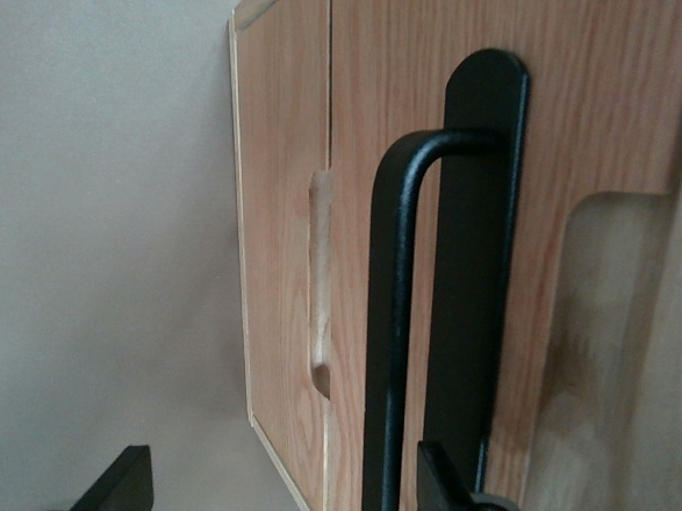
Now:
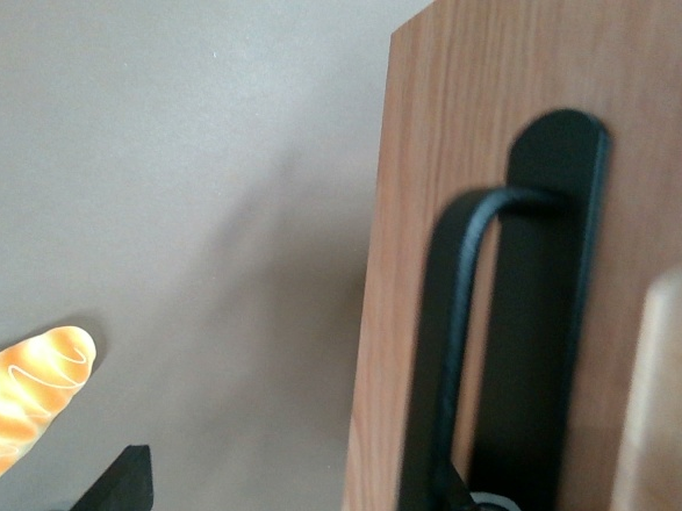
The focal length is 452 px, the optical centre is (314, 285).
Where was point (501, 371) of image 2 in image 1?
moved
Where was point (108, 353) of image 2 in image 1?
out of view
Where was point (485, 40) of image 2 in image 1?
out of view
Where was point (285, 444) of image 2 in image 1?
[82, 407]
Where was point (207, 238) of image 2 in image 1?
out of view
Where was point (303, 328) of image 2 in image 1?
[71, 282]
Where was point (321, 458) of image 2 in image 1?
[132, 415]
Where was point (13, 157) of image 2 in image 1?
out of view
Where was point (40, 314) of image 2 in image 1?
out of view
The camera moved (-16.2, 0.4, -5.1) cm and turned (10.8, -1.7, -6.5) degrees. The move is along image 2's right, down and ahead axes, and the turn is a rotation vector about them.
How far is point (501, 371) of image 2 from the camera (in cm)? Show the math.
In image 1: it moved, so can't triangulate
Depth: about 13.0 cm
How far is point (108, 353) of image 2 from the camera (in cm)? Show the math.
In image 1: out of view, so can't triangulate
Depth: about 33.0 cm
